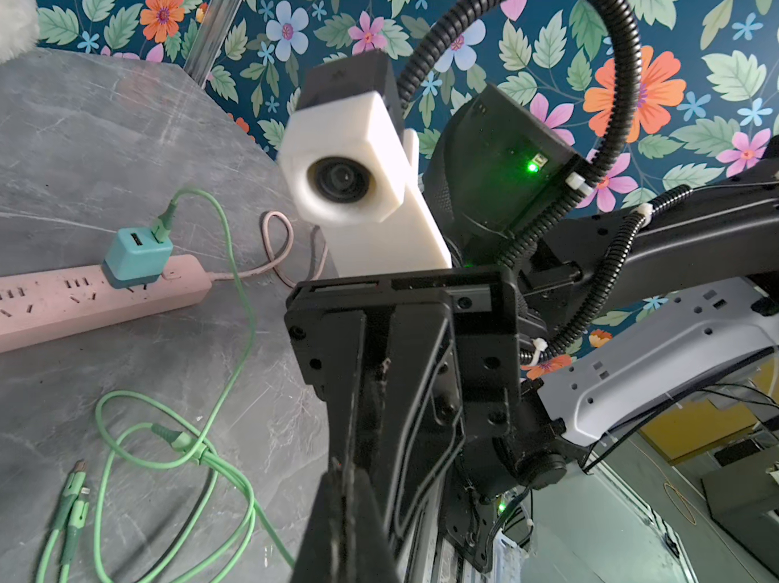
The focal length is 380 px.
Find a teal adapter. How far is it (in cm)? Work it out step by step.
Pixel: (136, 259)
Edge pixels: (122, 288), (150, 230)
Size in pixels = sqrt((150 - 122)**2 + (288 - 230)**2) = 64 px
Real size ~ 5.2 cm
Distance from the camera = focal length * real size / size in pixels = 380 * 5.2 / 64 = 30.9 cm
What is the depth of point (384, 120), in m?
0.116
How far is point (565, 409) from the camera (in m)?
0.373
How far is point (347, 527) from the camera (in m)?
0.073
